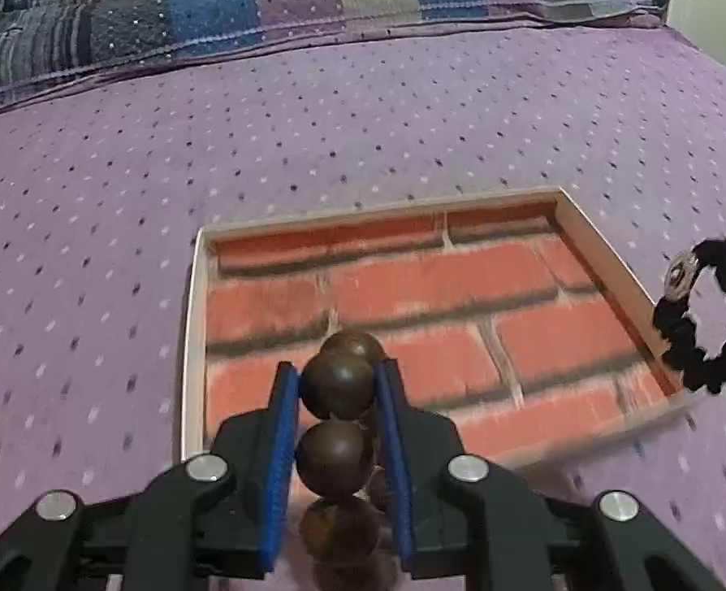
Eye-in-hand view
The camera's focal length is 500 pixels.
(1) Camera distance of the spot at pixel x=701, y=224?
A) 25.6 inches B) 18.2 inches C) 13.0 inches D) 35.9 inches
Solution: B
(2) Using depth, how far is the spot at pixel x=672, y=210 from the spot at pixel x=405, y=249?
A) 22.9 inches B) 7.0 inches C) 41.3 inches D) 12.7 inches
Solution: D
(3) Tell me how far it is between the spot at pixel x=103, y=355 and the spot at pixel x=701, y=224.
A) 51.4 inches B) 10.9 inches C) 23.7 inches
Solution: C
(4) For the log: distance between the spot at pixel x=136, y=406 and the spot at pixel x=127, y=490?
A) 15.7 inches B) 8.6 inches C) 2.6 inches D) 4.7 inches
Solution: C
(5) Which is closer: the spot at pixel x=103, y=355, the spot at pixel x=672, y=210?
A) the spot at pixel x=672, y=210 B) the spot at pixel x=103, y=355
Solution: B
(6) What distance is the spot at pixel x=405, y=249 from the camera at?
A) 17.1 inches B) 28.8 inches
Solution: A
